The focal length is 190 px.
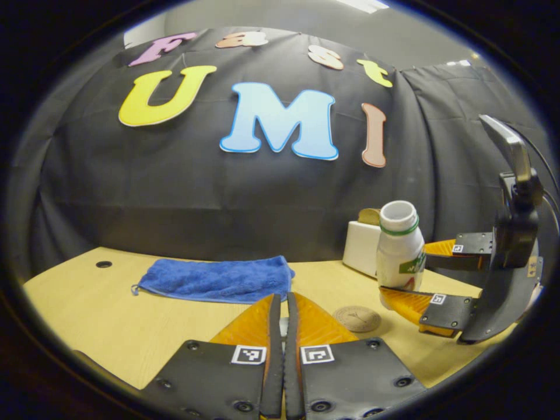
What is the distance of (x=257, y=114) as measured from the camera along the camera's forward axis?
0.581 metres

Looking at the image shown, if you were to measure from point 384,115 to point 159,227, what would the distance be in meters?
1.110

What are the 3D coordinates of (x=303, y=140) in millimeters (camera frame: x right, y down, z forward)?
(82, -276, 620)

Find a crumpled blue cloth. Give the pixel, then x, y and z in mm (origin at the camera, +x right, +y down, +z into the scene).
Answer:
(216, 280), at (-151, 186, 398)

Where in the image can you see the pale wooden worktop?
(99, 321)

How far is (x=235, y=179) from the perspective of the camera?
23.03 inches

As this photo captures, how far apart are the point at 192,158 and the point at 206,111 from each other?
204 millimetres

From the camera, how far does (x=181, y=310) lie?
0.929 feet

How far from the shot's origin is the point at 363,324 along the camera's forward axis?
26.2cm

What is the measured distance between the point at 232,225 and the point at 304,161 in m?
0.345

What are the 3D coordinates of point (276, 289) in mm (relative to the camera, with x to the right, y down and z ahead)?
(-9, 212, 408)

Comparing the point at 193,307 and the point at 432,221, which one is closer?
the point at 193,307

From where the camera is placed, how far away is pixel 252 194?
1.974 feet

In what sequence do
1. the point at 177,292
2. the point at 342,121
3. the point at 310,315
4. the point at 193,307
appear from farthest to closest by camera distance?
1. the point at 342,121
2. the point at 177,292
3. the point at 193,307
4. the point at 310,315

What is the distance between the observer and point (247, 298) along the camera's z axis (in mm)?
373

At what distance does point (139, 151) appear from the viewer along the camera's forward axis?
48.7 centimetres

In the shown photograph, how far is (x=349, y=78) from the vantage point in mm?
665

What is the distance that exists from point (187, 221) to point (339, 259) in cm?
58.9

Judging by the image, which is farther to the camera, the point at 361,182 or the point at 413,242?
the point at 361,182
